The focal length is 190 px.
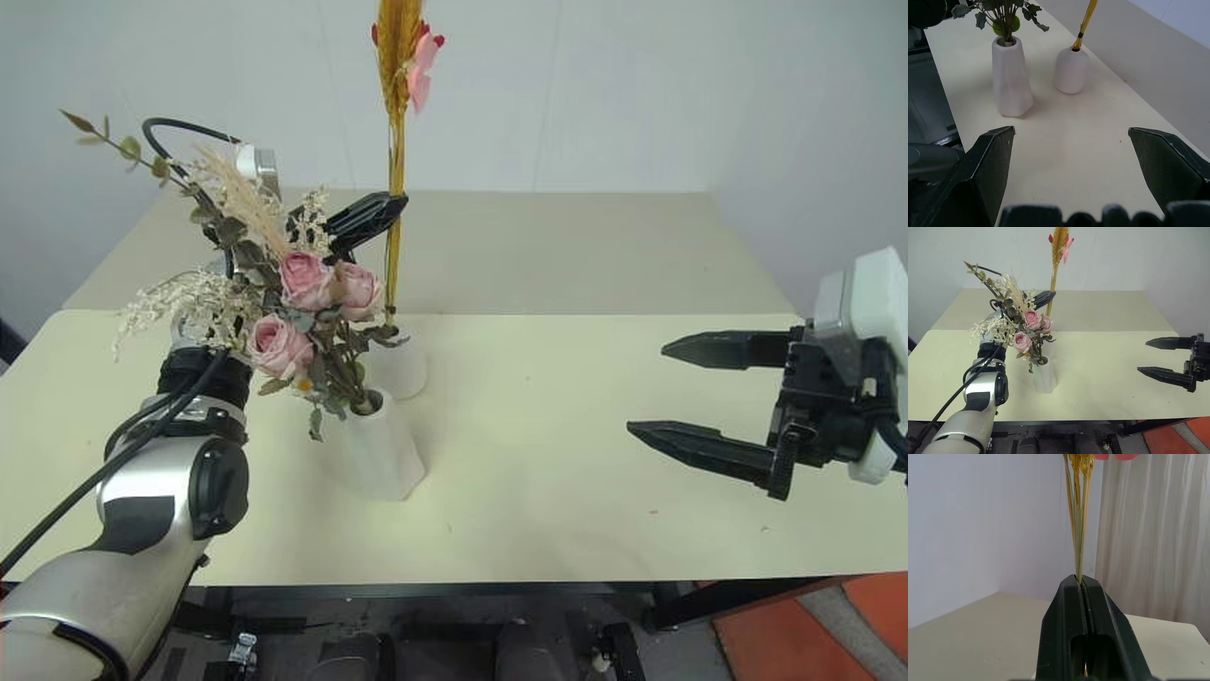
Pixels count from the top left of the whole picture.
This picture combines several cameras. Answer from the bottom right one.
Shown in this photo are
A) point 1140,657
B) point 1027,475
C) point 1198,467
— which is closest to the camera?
point 1140,657

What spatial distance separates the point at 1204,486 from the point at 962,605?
1552mm

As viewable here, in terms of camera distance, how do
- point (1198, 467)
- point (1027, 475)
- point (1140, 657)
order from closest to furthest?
point (1140, 657)
point (1027, 475)
point (1198, 467)

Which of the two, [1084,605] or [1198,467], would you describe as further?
[1198,467]

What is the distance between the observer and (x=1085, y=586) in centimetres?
7.7

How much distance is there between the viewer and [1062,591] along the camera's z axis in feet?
0.243

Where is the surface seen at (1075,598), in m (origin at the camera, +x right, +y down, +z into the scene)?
(0.006, 0.011, 0.071)

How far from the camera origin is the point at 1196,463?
1.200 m

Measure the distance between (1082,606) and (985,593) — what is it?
75.5 cm

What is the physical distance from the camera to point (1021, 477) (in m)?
0.817

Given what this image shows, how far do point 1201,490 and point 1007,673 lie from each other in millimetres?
1520

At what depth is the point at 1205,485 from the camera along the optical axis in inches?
46.90

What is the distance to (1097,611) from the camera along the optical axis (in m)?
0.065

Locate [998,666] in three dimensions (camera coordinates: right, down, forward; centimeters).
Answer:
(-12.8, 20.5, 38.3)

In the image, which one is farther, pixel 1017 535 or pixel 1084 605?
pixel 1017 535

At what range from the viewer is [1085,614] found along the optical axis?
67 mm

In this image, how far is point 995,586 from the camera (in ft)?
2.579

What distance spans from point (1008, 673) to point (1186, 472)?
1.554 metres

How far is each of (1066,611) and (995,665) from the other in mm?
398

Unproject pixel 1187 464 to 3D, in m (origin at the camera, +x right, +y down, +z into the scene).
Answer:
(0.857, -0.699, 1.228)

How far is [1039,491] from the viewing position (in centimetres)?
91.8

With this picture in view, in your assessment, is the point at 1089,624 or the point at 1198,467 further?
the point at 1198,467

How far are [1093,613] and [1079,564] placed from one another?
2.8 centimetres
